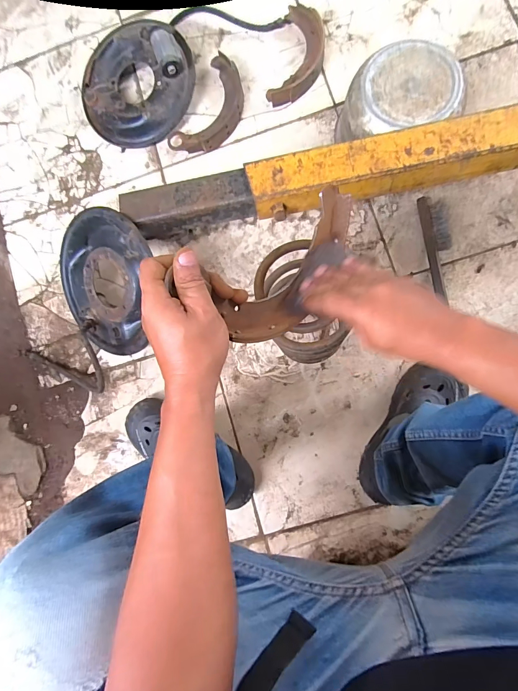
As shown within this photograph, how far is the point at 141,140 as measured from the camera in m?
0.772

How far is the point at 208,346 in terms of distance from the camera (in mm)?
280

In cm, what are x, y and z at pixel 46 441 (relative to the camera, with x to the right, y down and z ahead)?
(-45.7, 20.7, 74.8)

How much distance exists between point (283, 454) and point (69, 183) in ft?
2.544

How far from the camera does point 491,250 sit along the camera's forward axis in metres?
0.682

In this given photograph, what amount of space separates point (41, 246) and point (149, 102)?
0.402m

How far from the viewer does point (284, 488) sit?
0.677 m

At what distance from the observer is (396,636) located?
0.298 meters

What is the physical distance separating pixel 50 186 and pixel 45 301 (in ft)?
0.891

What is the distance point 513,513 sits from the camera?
0.301 metres

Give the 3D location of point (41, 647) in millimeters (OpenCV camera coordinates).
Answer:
(-143, 200, 229)

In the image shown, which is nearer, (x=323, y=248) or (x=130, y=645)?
(x=130, y=645)

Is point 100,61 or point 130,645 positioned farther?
point 100,61

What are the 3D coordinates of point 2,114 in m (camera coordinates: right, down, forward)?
(-0.612, -0.550, 0.828)

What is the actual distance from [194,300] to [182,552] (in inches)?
7.29

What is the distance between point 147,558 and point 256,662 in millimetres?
141

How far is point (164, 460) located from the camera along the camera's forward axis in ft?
0.874

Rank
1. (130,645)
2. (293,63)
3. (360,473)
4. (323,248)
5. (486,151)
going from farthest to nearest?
(293,63) > (360,473) > (486,151) > (323,248) > (130,645)

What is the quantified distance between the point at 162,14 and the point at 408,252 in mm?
779

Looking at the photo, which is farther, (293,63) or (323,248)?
(293,63)

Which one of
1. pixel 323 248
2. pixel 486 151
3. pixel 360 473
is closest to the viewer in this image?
pixel 323 248

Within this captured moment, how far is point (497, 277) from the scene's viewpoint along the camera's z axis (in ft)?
2.213

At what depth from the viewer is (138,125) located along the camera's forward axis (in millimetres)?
757
